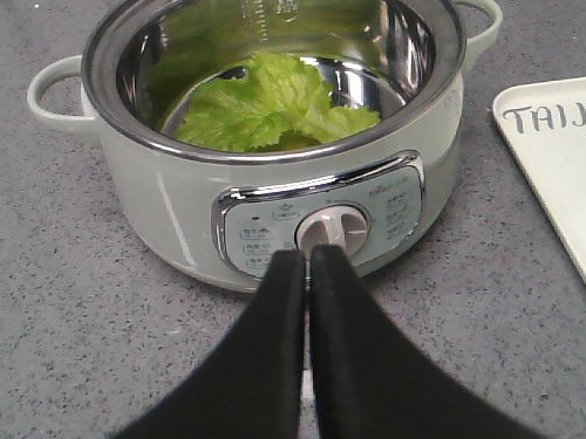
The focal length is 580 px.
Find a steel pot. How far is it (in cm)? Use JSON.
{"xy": [380, 31], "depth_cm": 43.6}
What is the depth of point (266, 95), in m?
0.43
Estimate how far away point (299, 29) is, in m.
0.47
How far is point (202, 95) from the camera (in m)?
0.44
